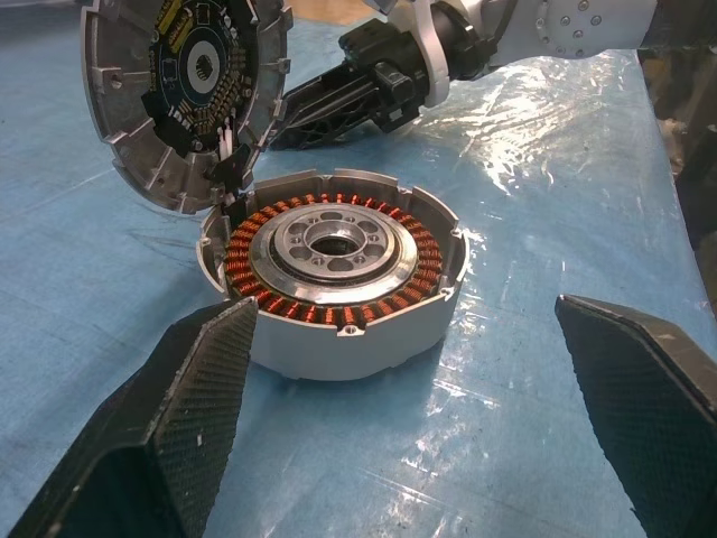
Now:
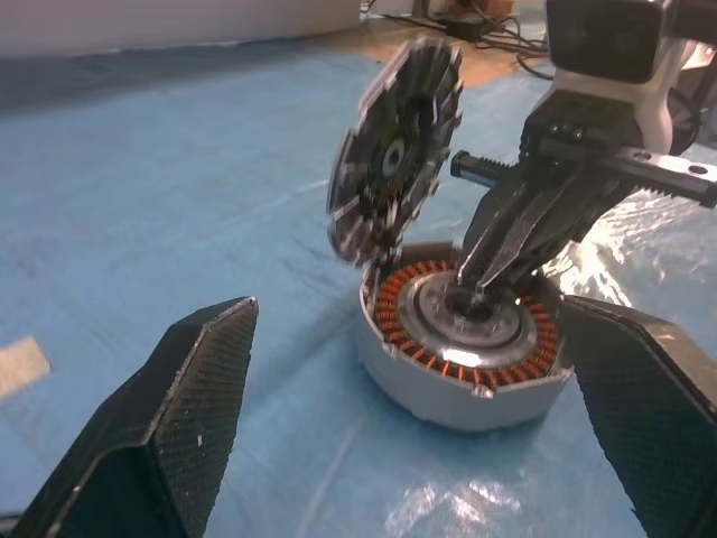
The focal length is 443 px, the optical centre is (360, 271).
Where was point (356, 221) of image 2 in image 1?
[164, 154]
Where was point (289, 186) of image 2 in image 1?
hidden
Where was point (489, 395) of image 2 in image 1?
[359, 332]
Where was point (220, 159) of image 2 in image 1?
[49, 129]
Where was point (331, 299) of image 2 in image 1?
[186, 264]
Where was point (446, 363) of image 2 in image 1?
[311, 307]
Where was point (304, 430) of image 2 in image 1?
hidden
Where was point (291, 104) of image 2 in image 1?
hidden
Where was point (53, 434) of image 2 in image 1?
out of view
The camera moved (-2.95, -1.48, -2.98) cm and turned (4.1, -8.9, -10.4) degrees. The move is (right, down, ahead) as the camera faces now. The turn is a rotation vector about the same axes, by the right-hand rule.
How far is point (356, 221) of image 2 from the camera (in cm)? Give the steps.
Match in image 1: (164, 154)
Lens distortion: small
With the camera's turn undone = (164, 154) rotated by (-4.1, 8.9, 10.4) degrees = (263, 167)
Disparity in x = 263 - 356 = -93 px
Pixels from centre = 263 - 360 = -97 px
Depth = (focal length · move right - pixels from centre · move ahead) / disparity = (443 · (-2.95) - (-97) · (-2.98)) / (-93) = (-1306.85 - 289.06) / (-93) = -1595.91 / (-93) = 17.2 cm
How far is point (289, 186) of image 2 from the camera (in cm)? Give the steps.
Match in image 1: hidden, so can't triangulate
Estimated depth ≈ 33.0 cm
